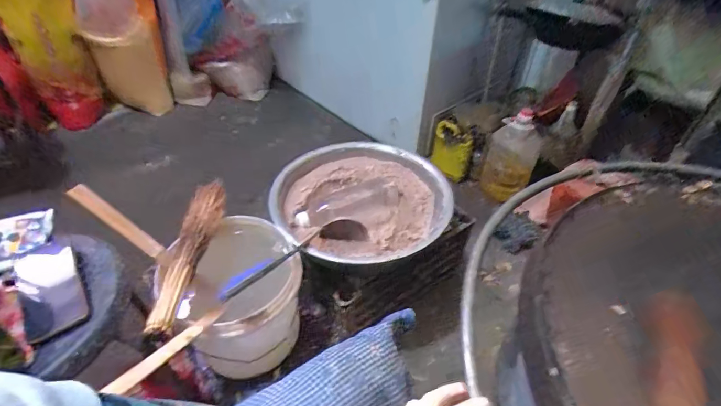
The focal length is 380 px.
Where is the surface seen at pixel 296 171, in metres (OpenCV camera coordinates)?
(-0.161, -0.080, 0.954)

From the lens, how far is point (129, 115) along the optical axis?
2459mm

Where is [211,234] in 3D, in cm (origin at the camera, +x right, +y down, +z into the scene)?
(-31.8, 6.8, 80.4)

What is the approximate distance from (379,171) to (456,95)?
0.64 metres

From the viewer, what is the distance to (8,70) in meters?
2.03

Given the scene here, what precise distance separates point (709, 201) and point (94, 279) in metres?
0.99

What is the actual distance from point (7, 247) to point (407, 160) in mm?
824

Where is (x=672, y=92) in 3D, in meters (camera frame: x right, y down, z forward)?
(0.870, -0.309, 1.052)

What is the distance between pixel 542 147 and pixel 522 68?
0.37 m

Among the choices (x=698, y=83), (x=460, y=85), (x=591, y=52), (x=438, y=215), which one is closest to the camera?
(x=438, y=215)

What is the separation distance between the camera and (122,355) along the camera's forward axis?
1.840ft

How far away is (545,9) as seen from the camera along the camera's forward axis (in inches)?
48.17

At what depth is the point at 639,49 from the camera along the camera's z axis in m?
1.03

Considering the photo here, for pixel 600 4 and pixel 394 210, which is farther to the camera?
pixel 600 4

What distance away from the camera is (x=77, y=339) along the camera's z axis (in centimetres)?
53.0

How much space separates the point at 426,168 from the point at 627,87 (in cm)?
66.5

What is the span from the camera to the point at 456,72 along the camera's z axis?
1357 millimetres

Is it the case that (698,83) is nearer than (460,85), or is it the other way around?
(698,83)

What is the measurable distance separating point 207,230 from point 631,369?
0.74 meters

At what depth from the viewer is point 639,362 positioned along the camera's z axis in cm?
42.0

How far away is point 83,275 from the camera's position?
59.9 cm

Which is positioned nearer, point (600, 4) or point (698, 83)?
point (698, 83)

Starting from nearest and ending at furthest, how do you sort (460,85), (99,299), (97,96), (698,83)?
1. (99,299)
2. (698,83)
3. (460,85)
4. (97,96)
